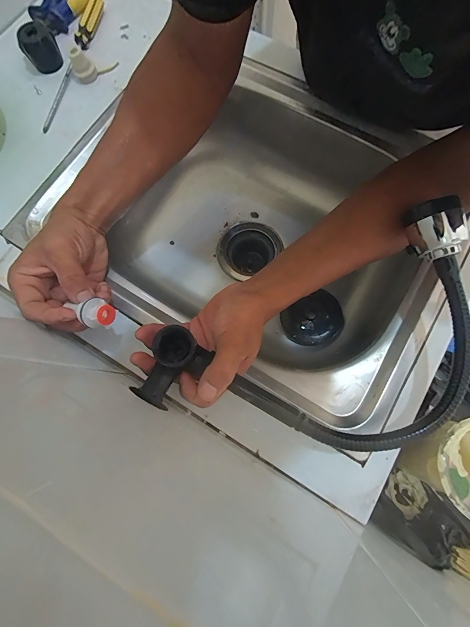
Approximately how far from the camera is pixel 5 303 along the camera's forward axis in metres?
0.365

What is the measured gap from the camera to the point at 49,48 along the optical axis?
0.414 metres

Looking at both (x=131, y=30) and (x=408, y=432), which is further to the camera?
(x=131, y=30)

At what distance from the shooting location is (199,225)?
0.527m

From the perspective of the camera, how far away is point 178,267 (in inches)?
20.59

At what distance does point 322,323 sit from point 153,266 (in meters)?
0.289

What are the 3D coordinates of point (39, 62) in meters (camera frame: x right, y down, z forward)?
(-0.272, -0.348, 0.424)

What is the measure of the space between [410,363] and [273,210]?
326 millimetres

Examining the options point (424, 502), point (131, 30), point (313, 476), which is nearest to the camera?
point (313, 476)

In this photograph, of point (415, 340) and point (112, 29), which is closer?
point (415, 340)

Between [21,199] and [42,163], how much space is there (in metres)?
0.056

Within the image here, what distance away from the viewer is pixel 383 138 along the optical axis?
407 mm

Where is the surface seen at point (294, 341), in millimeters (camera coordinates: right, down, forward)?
(91, 43, 465)

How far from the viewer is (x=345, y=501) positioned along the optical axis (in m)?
0.305

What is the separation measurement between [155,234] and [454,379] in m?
0.447

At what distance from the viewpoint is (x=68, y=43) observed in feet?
1.522

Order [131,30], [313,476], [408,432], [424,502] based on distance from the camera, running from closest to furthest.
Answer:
1. [408,432]
2. [313,476]
3. [424,502]
4. [131,30]

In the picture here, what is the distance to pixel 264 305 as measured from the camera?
29.2 cm

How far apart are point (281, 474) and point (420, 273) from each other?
0.913ft

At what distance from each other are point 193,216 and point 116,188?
7.70 inches

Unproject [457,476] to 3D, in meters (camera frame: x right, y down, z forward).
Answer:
(0.211, 0.154, 0.289)

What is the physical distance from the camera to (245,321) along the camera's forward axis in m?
0.273

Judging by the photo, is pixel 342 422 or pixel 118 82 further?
pixel 118 82
